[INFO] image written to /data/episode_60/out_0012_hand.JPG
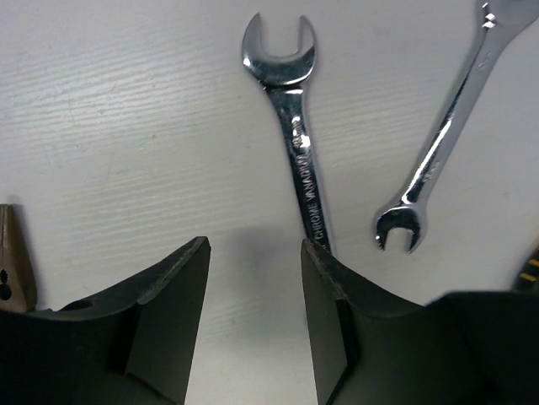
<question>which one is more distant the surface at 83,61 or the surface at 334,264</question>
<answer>Comparing the surface at 334,264 and the surface at 83,61, the more distant object is the surface at 83,61.</answer>
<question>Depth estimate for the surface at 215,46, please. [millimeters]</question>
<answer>The camera sees the surface at 215,46 at a depth of 160 mm.</answer>
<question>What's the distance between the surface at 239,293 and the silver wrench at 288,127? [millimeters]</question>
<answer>In the real scene, the surface at 239,293 and the silver wrench at 288,127 are separated by 94 mm, point to point.</answer>
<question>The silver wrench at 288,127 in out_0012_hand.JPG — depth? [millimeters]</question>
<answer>Seen from the camera, the silver wrench at 288,127 in out_0012_hand.JPG lies at a depth of 168 mm.</answer>
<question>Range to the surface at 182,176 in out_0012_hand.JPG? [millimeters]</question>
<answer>The z-distance from the camera to the surface at 182,176 in out_0012_hand.JPG is 171 mm.</answer>
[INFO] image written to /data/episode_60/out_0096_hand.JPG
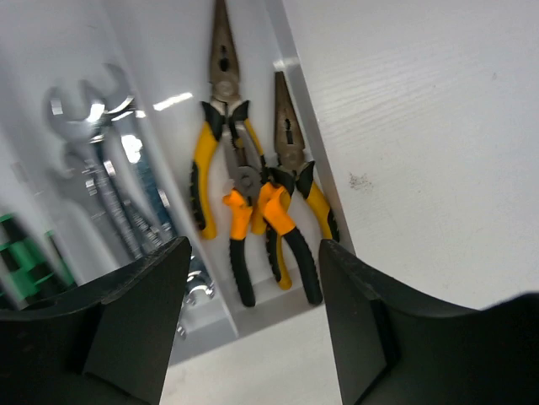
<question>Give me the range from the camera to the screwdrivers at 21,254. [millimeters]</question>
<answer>The depth of the screwdrivers at 21,254 is 220 mm.</answer>
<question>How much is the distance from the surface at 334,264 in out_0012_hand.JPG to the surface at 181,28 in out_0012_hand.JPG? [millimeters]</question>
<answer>Taking depth into account, the surface at 334,264 in out_0012_hand.JPG and the surface at 181,28 in out_0012_hand.JPG are 132 mm apart.</answer>
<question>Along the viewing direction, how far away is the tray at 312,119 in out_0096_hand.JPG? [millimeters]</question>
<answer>In camera coordinates, the tray at 312,119 in out_0096_hand.JPG has a depth of 243 mm.</answer>
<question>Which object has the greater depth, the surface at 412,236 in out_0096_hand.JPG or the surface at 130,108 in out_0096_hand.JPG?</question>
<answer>Seen from the camera, of the surface at 412,236 in out_0096_hand.JPG and the surface at 130,108 in out_0096_hand.JPG the further one is the surface at 412,236 in out_0096_hand.JPG.</answer>
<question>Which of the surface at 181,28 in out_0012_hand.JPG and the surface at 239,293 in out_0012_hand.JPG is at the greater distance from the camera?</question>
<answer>Of the surface at 181,28 in out_0012_hand.JPG and the surface at 239,293 in out_0012_hand.JPG, the camera is farther from the surface at 239,293 in out_0012_hand.JPG.</answer>
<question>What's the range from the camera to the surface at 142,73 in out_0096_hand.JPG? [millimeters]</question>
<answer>In camera coordinates, the surface at 142,73 in out_0096_hand.JPG has a depth of 218 mm.</answer>
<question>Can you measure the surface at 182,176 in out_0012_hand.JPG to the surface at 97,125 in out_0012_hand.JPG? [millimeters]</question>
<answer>The segment joining the surface at 182,176 in out_0012_hand.JPG and the surface at 97,125 in out_0012_hand.JPG has a length of 49 mm.</answer>
